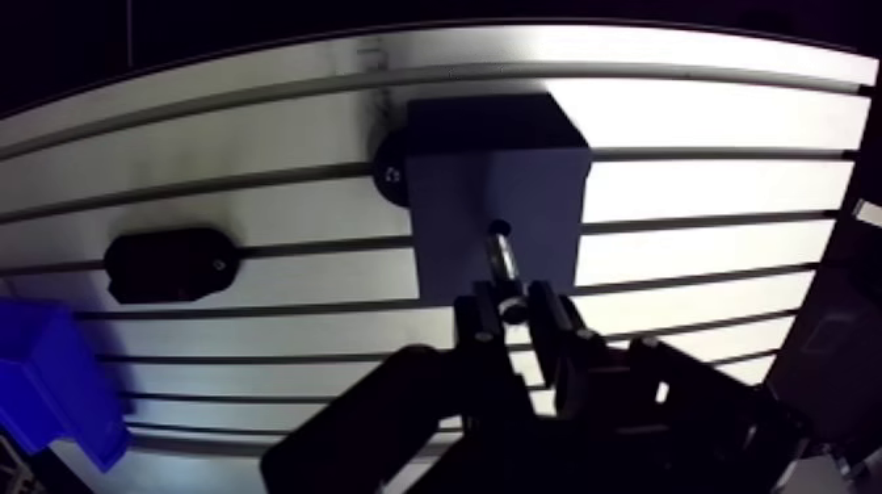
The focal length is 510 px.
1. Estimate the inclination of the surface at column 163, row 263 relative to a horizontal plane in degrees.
30 deg
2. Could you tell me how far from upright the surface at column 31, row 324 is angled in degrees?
4 deg
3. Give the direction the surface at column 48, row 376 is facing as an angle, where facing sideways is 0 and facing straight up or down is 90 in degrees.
5 deg
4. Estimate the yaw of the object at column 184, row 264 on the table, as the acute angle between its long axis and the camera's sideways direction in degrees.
2 deg
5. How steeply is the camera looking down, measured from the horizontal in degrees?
54 deg
